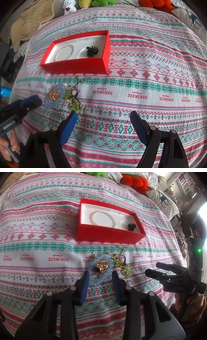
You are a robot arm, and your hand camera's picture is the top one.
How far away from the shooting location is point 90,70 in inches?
6.61

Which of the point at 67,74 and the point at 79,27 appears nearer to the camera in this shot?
the point at 67,74

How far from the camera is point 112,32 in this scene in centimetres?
19.9

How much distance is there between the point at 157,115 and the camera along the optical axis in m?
0.133

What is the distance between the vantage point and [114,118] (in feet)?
0.469

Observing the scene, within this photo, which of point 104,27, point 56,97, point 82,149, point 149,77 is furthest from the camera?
point 104,27

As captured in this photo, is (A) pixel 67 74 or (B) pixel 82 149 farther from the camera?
(A) pixel 67 74

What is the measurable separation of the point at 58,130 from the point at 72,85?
13.0 centimetres

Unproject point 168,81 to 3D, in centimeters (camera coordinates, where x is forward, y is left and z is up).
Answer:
(14.4, -15.5, 2.3)

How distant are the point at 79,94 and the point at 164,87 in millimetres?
195

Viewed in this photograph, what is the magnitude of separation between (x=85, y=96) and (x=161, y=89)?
0.168 m

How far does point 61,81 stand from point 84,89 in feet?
0.254

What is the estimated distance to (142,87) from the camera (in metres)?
0.153

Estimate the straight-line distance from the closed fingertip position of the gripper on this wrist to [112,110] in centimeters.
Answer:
2.6

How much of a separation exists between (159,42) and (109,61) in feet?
0.611

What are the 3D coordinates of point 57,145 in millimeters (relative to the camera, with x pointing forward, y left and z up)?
(47, 39, -46)

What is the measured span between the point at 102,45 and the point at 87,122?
0.543ft

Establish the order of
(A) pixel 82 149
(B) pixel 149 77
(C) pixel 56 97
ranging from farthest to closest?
1. (C) pixel 56 97
2. (B) pixel 149 77
3. (A) pixel 82 149

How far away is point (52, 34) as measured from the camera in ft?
0.961

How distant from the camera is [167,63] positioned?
15.5cm

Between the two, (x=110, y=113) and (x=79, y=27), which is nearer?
(x=110, y=113)

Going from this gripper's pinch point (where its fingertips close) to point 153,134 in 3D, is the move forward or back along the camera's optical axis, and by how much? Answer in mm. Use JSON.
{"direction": "back", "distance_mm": 71}

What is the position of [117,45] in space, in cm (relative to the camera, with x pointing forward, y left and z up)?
(19.7, -3.8, 12.9)

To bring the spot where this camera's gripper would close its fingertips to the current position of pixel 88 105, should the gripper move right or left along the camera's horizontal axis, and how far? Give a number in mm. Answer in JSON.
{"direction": "left", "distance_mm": 32}

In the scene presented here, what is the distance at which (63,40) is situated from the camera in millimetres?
182

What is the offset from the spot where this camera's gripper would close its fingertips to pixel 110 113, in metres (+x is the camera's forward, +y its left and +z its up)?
(0.019, -0.011, -0.006)

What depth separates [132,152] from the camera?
0.361ft
